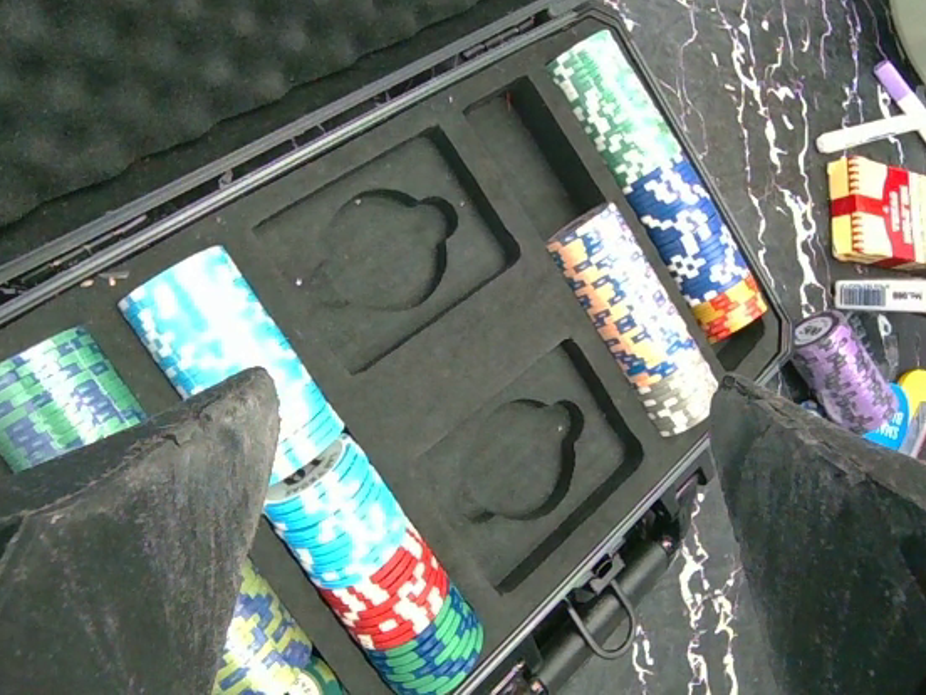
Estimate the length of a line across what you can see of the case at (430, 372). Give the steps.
True size ~ 29.6 cm
Endpoints: (173, 96), (635, 593)
Size in pixels = sqrt((635 - 173)**2 + (593 - 96)**2) = 679 px
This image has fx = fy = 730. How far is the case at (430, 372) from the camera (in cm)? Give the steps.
Depth = focal length * true size / size in pixels = 730 * 29.6 / 679 = 31.8 cm
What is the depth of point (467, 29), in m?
0.314
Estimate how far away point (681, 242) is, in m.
0.341
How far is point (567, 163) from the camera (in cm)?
33.9
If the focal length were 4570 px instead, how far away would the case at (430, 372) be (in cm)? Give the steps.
Depth = focal length * true size / size in pixels = 4570 * 29.6 / 679 = 199.2 cm
